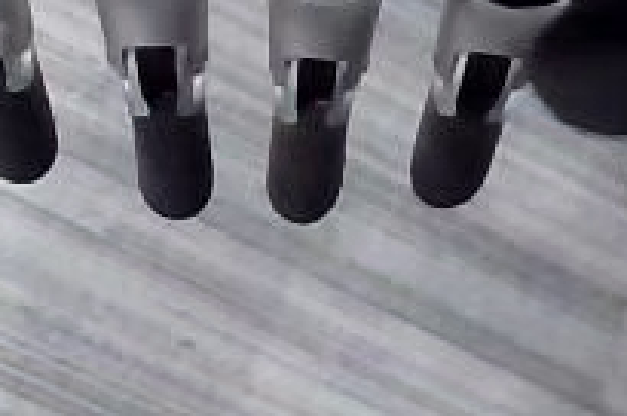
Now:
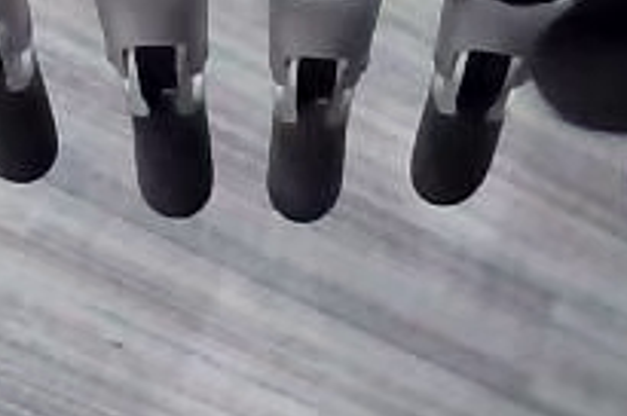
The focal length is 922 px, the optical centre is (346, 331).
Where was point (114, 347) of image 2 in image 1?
[185, 344]
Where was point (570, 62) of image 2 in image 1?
on the gripper
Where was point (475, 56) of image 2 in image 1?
on the gripper
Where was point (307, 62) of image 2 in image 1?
on the gripper
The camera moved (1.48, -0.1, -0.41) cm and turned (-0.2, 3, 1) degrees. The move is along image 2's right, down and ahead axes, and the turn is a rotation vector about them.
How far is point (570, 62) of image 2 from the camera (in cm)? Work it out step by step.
Same point in image 1: it moves with the camera, so can't triangulate
Estimated depth ≈ 6.2 cm
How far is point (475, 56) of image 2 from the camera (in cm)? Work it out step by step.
Same point in image 1: it moves with the camera, so can't triangulate
Estimated depth ≈ 14.5 cm
